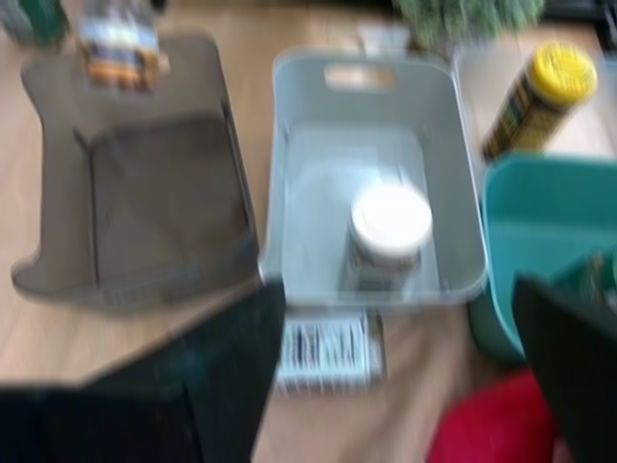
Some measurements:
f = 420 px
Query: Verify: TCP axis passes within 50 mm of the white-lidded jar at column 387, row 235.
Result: Yes
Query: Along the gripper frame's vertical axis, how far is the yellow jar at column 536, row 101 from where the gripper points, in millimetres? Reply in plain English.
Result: On the wrist cam picture, the yellow jar at column 536, row 101 is away from where the fingers aim, vertically, by 36 mm up.
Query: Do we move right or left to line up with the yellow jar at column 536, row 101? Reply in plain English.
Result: Relative to the gripper, the yellow jar at column 536, row 101 is on the right.
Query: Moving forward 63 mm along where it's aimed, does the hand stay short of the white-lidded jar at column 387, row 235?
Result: Yes
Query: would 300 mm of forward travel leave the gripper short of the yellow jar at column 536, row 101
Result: No
